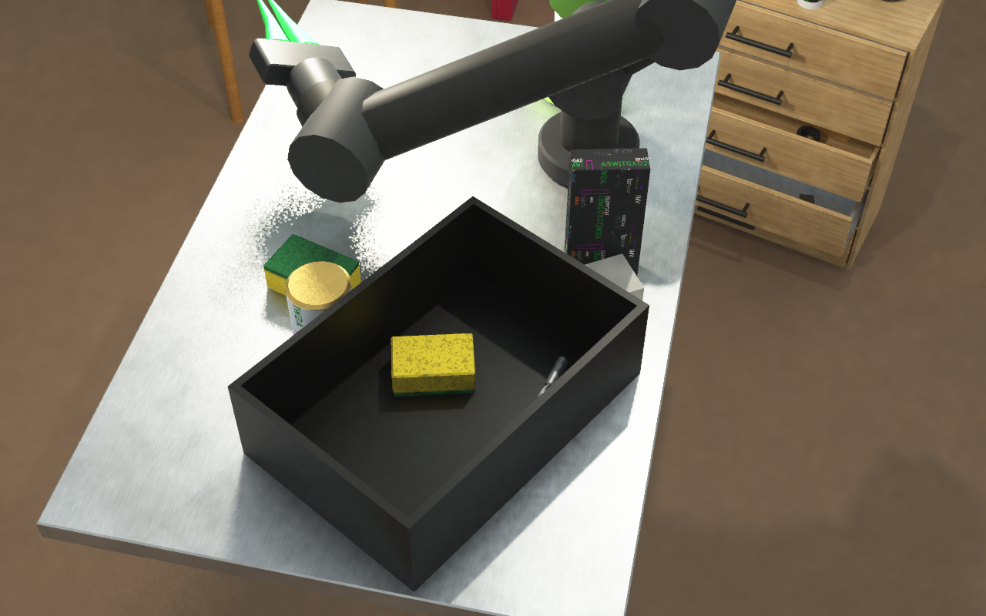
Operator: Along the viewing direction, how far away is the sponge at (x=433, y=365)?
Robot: 1.49 meters.
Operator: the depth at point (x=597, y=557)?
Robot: 1.37 meters.
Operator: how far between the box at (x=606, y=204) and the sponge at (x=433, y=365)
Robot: 0.27 meters.
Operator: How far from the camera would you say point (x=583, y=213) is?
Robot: 1.53 meters.
